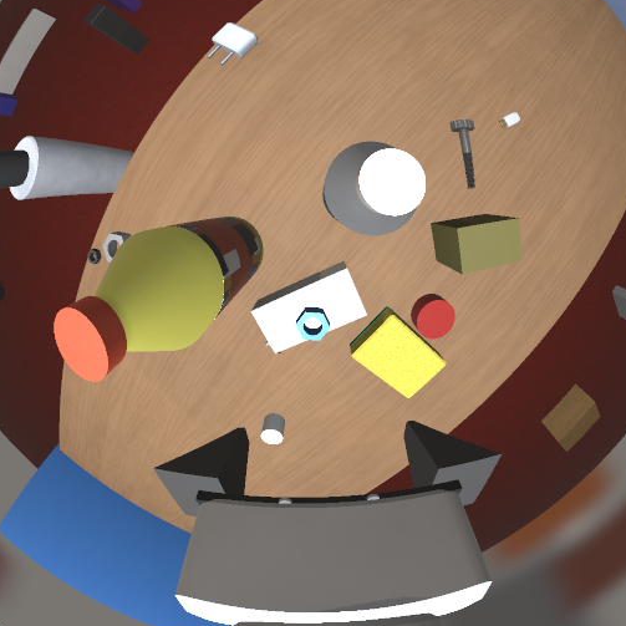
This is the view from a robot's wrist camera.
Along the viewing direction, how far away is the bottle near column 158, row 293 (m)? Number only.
0.109
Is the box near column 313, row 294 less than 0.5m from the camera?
Yes
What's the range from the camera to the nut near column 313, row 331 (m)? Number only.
0.252
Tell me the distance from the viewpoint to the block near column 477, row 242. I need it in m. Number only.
0.201
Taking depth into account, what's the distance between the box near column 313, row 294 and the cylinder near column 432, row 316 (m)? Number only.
0.122
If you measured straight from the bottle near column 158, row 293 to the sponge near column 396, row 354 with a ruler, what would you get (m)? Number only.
0.229
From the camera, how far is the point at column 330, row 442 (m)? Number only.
0.356
